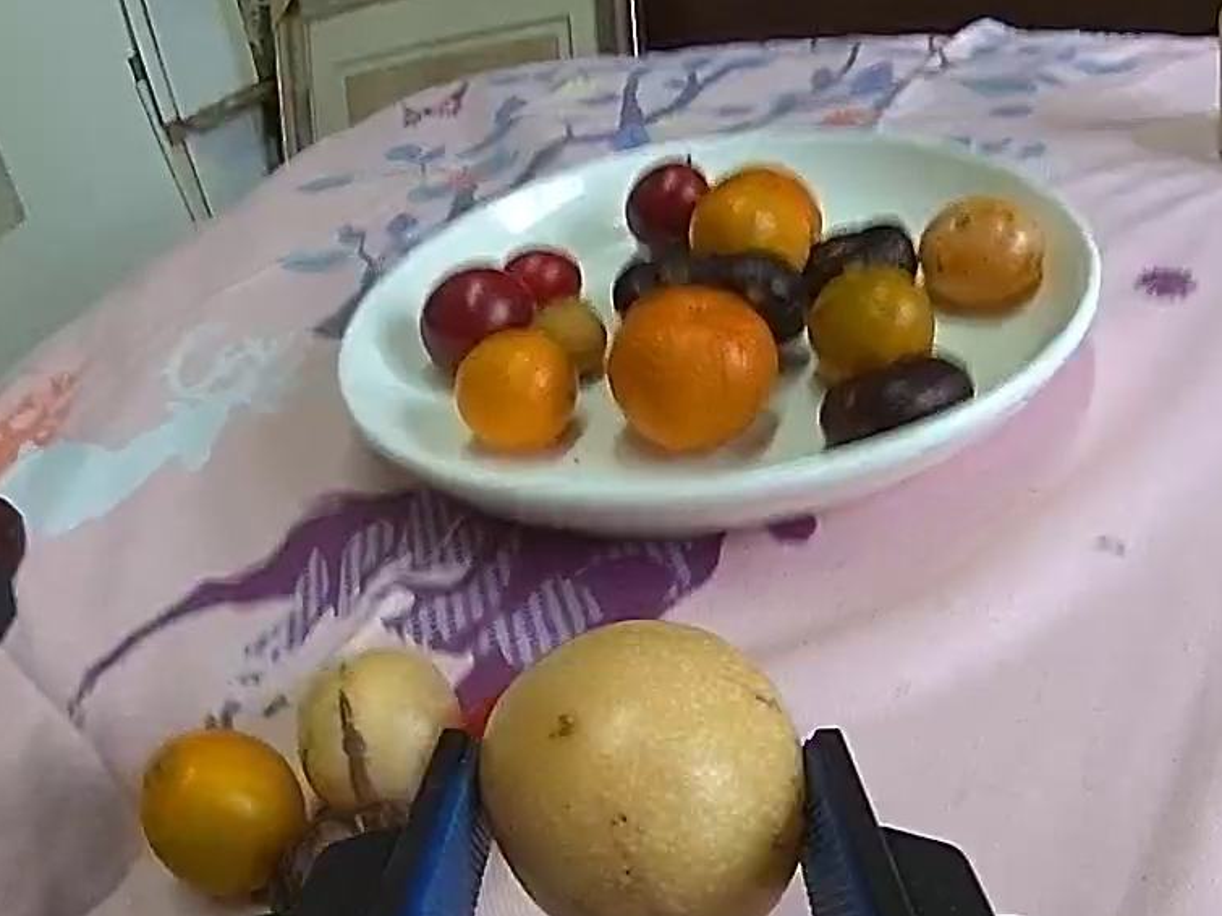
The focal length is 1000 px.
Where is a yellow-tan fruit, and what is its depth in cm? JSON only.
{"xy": [640, 811], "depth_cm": 10.3}
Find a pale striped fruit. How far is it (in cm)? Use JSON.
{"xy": [371, 724], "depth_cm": 20.2}
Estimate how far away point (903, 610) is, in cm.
23.2
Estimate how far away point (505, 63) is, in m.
1.30
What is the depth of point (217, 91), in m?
1.44
